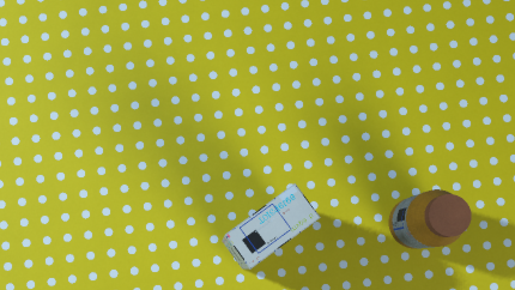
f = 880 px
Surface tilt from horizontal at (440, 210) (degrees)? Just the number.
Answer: 0
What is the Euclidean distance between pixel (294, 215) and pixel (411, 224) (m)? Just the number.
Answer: 0.12
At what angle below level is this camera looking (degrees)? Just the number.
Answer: 81
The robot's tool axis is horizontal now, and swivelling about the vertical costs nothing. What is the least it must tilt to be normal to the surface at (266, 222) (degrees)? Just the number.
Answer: 90
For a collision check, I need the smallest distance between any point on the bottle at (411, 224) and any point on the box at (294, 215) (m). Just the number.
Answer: 0.07
